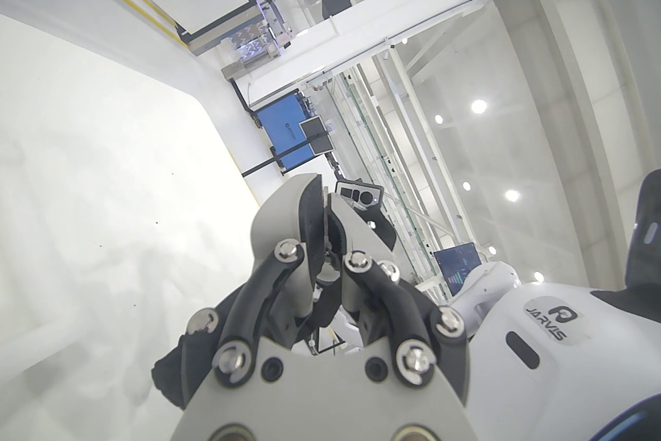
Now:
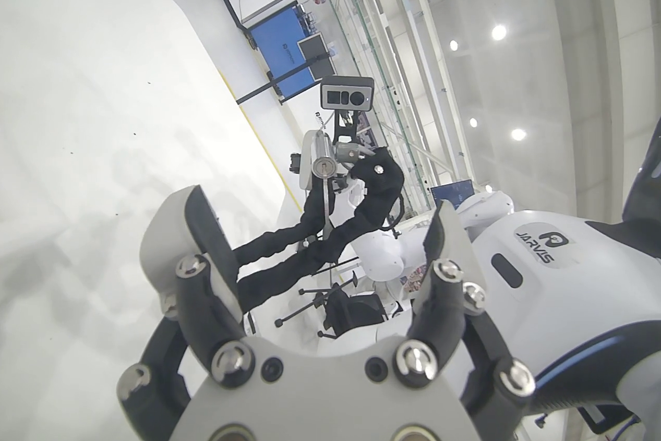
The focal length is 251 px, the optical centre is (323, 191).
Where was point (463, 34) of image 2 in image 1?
[446, 110]
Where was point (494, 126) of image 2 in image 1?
[487, 188]
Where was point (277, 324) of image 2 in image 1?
hidden
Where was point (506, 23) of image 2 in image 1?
[484, 98]
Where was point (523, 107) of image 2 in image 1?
[513, 171]
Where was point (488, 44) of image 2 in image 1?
[470, 116]
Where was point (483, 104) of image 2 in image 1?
[474, 169]
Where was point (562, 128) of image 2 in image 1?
[554, 187]
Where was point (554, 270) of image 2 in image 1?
[568, 348]
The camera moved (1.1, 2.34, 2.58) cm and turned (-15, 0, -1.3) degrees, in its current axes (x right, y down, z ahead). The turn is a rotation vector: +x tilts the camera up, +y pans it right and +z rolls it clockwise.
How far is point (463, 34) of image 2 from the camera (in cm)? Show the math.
Match in image 1: (446, 110)
Lens distortion: too large to triangulate
Estimated depth ≈ 423.8 cm
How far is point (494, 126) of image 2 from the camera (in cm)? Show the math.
Match in image 1: (487, 188)
Lens distortion: small
Corrected for the turn = (487, 188) rotated by (15, 0, 1.3) degrees = (494, 124)
Shift in y = 124 − 126 = -2 px, too small to triangulate
Estimated depth ≈ 466.4 cm
